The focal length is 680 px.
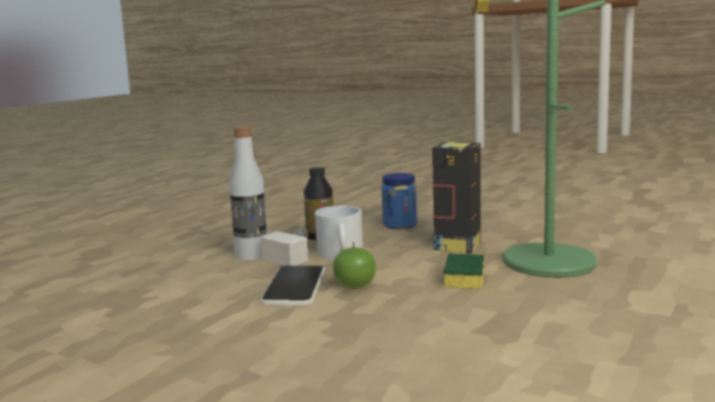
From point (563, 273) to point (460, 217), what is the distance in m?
0.20

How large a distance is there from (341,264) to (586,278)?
368 millimetres

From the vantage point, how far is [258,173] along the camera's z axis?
1.17 m

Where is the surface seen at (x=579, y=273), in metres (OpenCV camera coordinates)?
(0.333, 0.109, 1.054)

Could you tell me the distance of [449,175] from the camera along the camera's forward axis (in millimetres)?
1165

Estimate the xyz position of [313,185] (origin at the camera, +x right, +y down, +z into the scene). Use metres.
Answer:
(-0.083, -0.028, 1.274)

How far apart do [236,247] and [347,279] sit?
0.27 m

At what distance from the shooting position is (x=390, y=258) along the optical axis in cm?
117.2

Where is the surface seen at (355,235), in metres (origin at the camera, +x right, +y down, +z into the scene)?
(-0.004, 0.059, 1.174)

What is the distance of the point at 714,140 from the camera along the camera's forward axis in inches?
87.66

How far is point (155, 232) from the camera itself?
54.55 inches

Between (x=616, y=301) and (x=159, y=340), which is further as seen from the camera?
(x=616, y=301)

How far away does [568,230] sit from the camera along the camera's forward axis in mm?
1298

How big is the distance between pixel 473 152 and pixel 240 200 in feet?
1.33

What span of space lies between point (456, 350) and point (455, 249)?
38.5 cm

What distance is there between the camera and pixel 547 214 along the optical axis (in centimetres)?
109.7

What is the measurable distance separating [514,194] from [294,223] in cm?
53.0

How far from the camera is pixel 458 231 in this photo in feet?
3.88

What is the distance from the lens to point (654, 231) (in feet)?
4.17
